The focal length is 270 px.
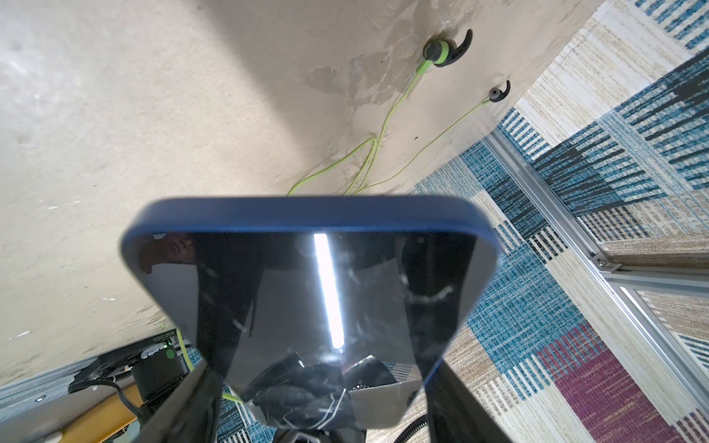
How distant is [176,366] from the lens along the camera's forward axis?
41.1cm

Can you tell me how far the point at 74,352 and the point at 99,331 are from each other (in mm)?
37

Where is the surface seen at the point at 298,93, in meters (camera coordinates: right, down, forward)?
(-0.031, -0.065, 0.142)

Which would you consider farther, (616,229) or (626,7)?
(616,229)

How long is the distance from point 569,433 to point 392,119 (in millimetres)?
737

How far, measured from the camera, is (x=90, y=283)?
169mm

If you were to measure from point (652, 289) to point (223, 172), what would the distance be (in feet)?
2.29

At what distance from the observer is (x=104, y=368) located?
0.33m

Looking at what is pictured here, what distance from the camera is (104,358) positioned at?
1.056 feet

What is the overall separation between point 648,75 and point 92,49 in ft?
1.77

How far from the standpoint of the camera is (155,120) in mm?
103

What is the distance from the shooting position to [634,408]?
597 mm

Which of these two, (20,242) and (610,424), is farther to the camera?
(610,424)

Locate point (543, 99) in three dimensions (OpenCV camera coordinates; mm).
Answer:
(334, -204, 503)

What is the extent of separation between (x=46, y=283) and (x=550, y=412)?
82.8 centimetres

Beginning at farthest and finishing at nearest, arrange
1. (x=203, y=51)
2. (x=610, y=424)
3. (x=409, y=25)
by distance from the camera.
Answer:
(x=610, y=424) → (x=409, y=25) → (x=203, y=51)

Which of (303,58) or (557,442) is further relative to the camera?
(557,442)

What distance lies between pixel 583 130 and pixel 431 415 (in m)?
0.57

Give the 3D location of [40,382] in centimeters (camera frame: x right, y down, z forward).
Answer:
(-33.1, 15.9, 26.1)

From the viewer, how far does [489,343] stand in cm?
64.1

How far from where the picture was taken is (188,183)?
5.81 inches

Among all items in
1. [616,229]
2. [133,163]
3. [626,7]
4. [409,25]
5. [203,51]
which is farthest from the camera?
[616,229]

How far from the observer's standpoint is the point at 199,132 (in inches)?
4.80
